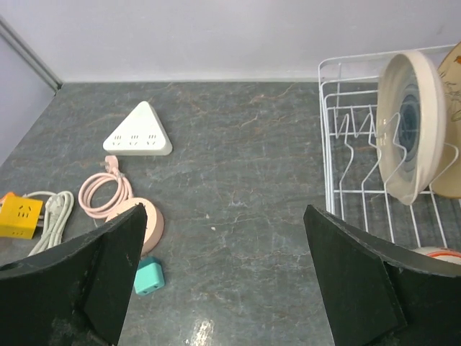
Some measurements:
State which side of the image the small teal plug at x=149, y=280 should be moved toward to align with the gripper. right
Considering only the vertical axis of the image, is the round pink power strip at x=154, y=228 down or up from the small teal plug at x=149, y=280? up
Can you say whether moving the gripper left would take it toward the round pink power strip at x=154, y=228? yep
